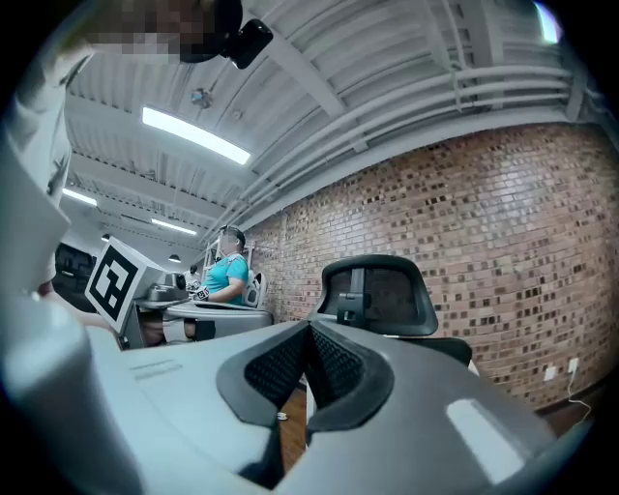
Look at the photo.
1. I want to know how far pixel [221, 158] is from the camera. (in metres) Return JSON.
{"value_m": 1.83}
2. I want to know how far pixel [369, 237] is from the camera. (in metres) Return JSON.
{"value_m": 1.21}
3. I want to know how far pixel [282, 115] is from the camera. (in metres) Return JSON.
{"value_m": 1.34}
